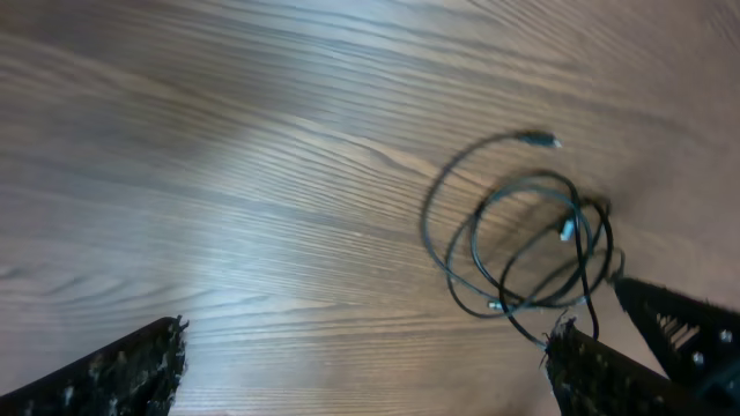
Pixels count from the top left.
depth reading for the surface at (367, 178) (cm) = 31.8
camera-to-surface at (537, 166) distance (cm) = 36.5
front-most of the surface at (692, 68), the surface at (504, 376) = surface at (692, 68)
